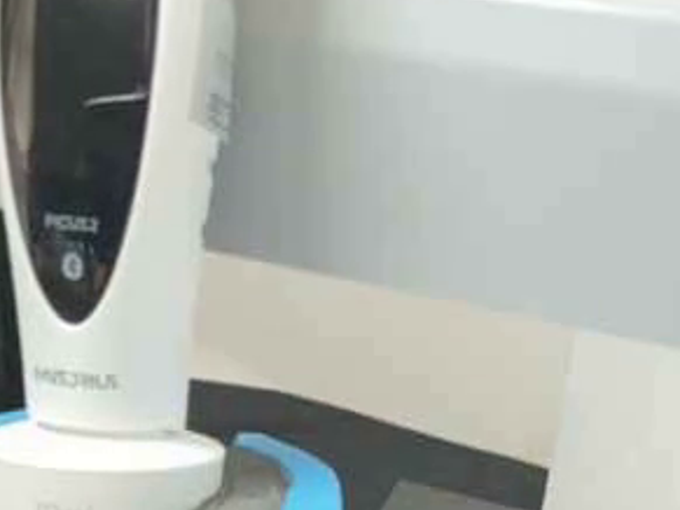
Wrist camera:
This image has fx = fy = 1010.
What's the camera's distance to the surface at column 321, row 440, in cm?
100.0 cm.
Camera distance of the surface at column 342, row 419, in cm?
104.2 cm.
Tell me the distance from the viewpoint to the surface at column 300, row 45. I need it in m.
0.174 m.
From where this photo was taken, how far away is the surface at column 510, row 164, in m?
0.164 m.
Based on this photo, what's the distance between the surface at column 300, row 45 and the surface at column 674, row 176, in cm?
6.4 cm.
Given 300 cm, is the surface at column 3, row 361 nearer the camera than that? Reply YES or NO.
YES.
